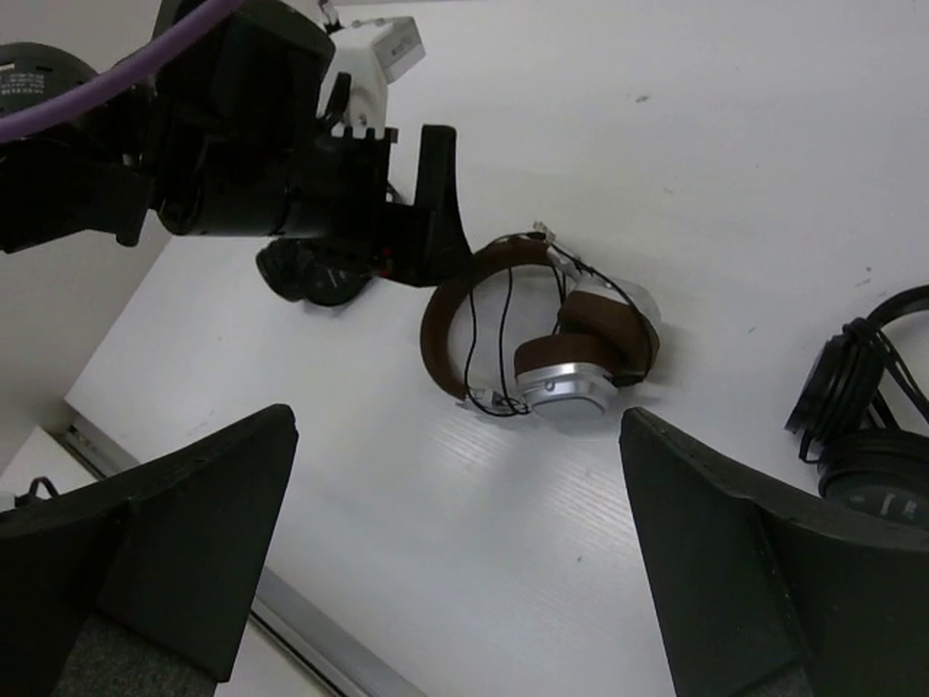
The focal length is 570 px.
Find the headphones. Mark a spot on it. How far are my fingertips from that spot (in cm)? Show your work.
Where the fingertips would meet: pixel (454, 417), depth ~ 14.9 cm
Headphones: pixel (572, 371), depth ~ 38.9 cm
Ahead = object depth - fingertip depth = 38.9 - 14.9 = 24.0 cm
Right of the fingertips ~ 7.1 cm
Down from the fingertips ~ -0.1 cm
Total distance = sqrt(ahead**2 + right**2 + down**2) = sqrt(24.0**2 + 7.1**2 + (-0.1)**2) = 25.0 cm
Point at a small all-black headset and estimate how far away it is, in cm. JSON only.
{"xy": [873, 463], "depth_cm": 30.5}
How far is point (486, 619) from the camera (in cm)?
41.2
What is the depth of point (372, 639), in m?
0.442
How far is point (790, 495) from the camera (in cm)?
8.7
